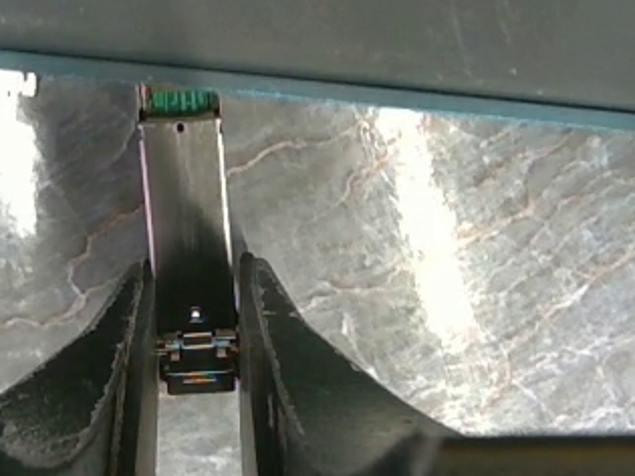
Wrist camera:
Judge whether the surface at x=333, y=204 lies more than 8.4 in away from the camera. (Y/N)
N.
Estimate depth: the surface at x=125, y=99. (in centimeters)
Depth: 13.9 cm.
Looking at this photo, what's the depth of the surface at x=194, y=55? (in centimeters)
13.4 cm.
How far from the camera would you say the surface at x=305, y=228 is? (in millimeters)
Somewhere near 154 mm.
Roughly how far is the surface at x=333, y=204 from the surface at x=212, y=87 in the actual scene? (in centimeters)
About 3.4 cm apart.
